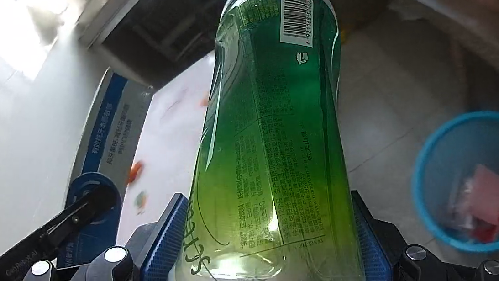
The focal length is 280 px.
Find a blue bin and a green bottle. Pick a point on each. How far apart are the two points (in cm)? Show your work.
Blue bin: at (428, 148), depth ~ 47.0 cm
Green bottle: at (274, 148), depth ~ 9.3 cm
Difference across the image ~ 29.8 cm
Depth difference = 47.0 - 9.3 = 37.7 cm
Total distance = sqrt(difference across the image**2 + depth difference**2) = sqrt(29.8**2 + 37.7**2) = 48.1 cm
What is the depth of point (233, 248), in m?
0.081
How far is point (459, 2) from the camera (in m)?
0.384
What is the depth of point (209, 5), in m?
1.415
